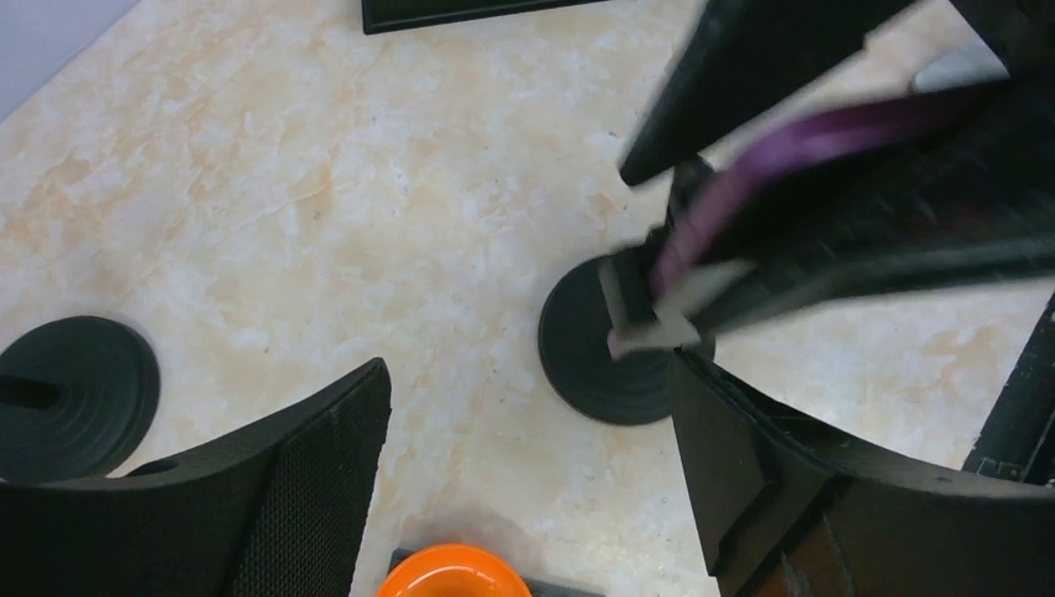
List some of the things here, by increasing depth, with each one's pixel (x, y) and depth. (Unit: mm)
black round disc: [105, 373]; 342 mm
black round disc: [575, 322]; 346 mm

